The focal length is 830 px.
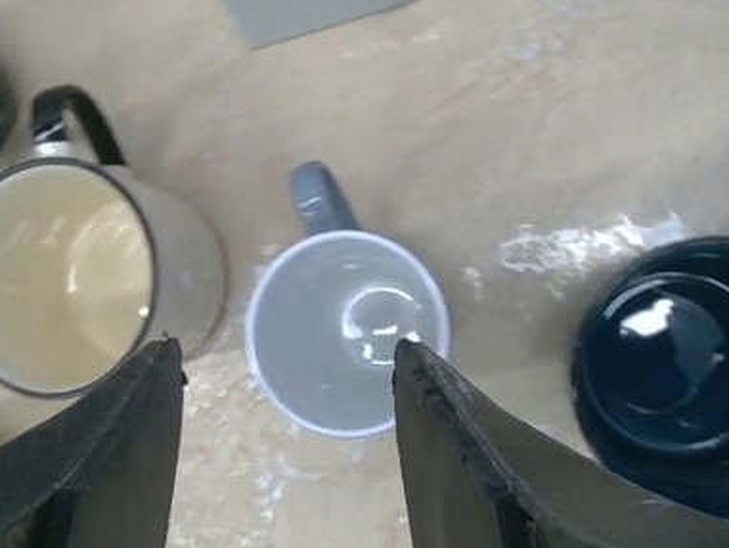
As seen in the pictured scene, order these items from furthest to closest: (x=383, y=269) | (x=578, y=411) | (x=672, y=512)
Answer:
(x=383, y=269)
(x=578, y=411)
(x=672, y=512)

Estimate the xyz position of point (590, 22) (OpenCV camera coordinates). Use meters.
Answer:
(0.093, -0.105, 0.353)

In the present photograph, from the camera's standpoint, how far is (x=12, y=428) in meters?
0.394

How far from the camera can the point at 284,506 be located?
1.218 feet

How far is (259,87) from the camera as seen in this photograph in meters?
0.376

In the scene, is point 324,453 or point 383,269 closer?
point 383,269

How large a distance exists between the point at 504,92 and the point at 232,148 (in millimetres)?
123

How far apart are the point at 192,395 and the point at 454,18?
0.205 m

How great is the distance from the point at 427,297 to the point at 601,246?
0.341ft

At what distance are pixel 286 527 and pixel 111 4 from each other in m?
0.258

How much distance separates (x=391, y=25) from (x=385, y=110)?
3.8cm

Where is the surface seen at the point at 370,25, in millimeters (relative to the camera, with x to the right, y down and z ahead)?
(2, -110, 368)

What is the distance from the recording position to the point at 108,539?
0.295ft

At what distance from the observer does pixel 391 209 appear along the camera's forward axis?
365 millimetres

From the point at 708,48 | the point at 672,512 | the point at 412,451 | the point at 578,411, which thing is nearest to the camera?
the point at 672,512

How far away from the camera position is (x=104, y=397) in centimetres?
11.0

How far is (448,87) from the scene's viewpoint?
14.27 inches

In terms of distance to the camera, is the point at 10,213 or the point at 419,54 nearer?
the point at 10,213

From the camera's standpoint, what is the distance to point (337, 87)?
370mm

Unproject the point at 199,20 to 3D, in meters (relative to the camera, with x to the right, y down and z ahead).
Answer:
(-0.078, -0.119, 0.382)

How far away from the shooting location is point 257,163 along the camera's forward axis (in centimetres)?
37.6

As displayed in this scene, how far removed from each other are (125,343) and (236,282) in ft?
0.199

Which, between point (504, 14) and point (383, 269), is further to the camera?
point (504, 14)
